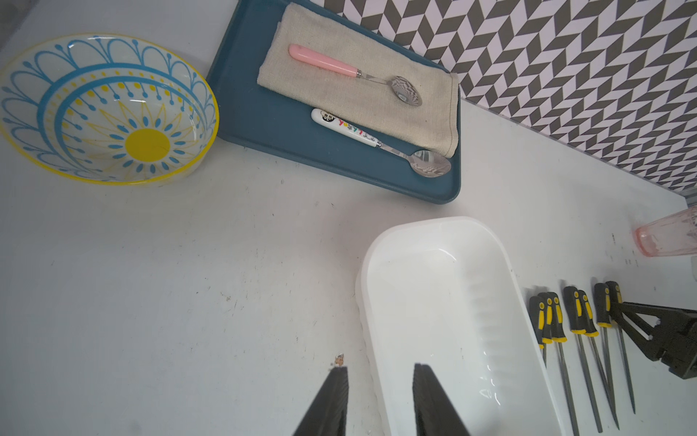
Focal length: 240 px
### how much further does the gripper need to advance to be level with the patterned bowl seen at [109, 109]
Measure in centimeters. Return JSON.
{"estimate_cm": 19}

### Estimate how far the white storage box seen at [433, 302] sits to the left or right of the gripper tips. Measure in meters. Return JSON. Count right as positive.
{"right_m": 0.08}

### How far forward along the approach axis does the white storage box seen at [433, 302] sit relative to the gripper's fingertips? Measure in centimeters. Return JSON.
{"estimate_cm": 16}

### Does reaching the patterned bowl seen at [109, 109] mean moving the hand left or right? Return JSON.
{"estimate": "left"}

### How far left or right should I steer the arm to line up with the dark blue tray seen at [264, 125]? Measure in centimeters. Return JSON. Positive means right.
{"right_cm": -12}

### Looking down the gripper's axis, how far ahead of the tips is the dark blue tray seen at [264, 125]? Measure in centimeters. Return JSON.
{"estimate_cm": 25}

